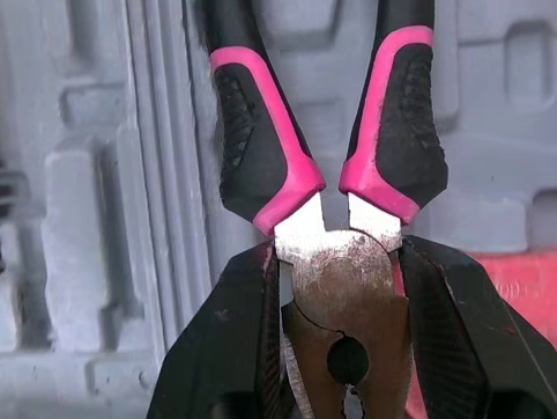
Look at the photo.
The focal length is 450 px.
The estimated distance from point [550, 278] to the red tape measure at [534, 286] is 0.005 m.
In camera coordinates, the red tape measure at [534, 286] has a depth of 0.120 m.
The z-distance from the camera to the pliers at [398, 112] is 0.092 m.
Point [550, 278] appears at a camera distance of 0.119 m.
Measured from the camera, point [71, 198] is 0.135 m away.
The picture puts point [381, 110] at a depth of 0.092 m.
